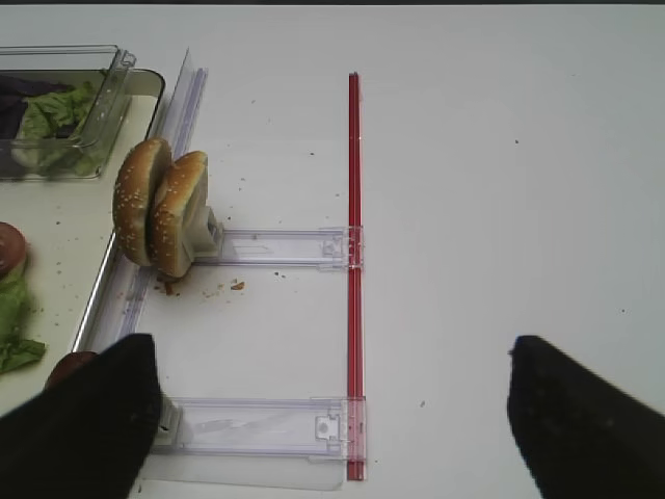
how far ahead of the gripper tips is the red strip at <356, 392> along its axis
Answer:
17.6 cm
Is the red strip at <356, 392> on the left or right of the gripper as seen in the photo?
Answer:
Right
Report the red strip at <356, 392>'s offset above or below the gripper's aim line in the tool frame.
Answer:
Down by 14.8 cm
